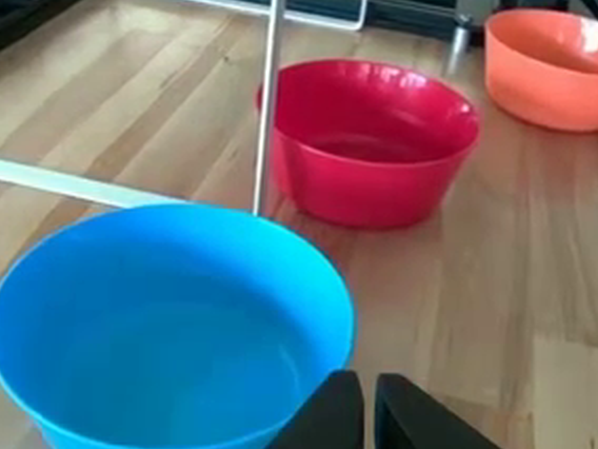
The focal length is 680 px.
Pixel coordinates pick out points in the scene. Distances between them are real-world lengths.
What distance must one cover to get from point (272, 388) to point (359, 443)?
0.588ft

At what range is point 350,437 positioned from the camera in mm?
78

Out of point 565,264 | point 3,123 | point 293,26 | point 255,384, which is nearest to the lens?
point 255,384

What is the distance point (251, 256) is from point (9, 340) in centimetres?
9.2

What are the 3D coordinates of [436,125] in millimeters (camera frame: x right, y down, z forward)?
(78, -55, 391)

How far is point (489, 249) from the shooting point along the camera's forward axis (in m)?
0.345

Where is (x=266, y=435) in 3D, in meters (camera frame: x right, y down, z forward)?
(-0.009, 0.060, 0.191)

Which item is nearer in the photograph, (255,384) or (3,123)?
(255,384)

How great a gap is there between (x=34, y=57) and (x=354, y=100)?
0.224 m

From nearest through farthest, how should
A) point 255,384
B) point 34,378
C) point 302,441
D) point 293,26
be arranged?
1. point 302,441
2. point 34,378
3. point 255,384
4. point 293,26

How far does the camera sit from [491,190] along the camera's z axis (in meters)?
0.393

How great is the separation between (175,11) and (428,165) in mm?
332

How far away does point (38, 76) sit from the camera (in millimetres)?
451

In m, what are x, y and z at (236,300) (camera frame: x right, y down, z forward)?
(-0.025, 0.031, 0.278)

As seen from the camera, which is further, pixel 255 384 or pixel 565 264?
pixel 565 264

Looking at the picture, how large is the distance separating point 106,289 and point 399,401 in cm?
19.6

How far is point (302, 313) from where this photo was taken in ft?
0.841

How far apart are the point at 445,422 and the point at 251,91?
1.324 feet

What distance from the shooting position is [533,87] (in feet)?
1.472

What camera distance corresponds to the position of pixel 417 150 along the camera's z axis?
40.3 centimetres

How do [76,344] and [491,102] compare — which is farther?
[491,102]

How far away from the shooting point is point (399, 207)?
0.332 m

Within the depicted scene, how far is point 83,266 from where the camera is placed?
255 mm
